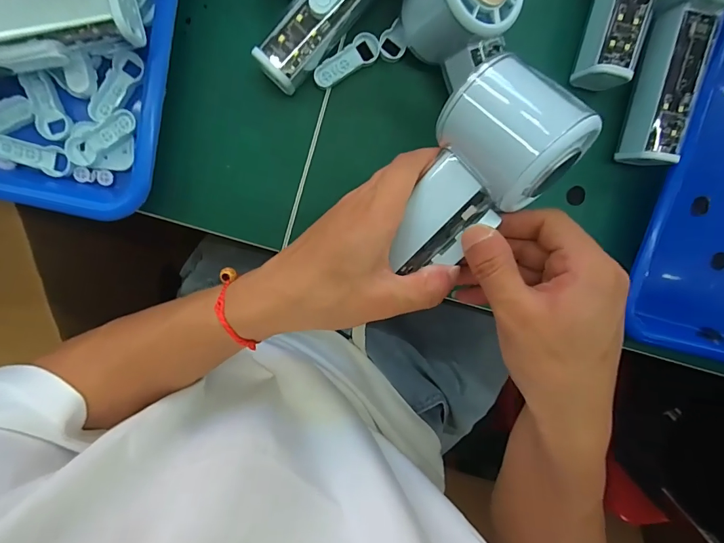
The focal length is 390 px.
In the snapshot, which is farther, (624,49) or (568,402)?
(624,49)

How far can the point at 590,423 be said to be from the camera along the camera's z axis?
0.628 ft

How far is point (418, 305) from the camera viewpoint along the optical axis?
0.681 feet

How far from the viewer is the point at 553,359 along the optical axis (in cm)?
18.3

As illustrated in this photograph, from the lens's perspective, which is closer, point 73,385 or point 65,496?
point 65,496

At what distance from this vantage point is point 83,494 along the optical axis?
0.591 feet

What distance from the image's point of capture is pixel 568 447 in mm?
195

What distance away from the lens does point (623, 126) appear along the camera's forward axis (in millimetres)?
296

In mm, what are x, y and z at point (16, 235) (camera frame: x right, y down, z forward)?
(-374, -39, 424)

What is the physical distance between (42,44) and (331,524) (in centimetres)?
31.2

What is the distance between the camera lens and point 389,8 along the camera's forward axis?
277 mm

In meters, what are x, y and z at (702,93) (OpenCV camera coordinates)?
(0.236, -0.123, 0.271)

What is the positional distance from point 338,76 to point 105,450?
0.870ft

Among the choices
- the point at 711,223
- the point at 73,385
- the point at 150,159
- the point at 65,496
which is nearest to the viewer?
the point at 65,496

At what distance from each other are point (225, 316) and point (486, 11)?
23.2 centimetres

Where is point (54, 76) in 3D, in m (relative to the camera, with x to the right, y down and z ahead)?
(-0.198, -0.126, 0.252)

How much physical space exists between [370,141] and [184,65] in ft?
0.468

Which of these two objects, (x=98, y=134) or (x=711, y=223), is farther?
(x=711, y=223)

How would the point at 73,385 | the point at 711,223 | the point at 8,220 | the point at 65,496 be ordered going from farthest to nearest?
1. the point at 8,220
2. the point at 711,223
3. the point at 73,385
4. the point at 65,496

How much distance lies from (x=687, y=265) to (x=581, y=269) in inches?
11.97

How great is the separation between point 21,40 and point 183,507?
26.4 cm

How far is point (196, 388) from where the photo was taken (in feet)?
0.908

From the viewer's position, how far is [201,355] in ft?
0.919
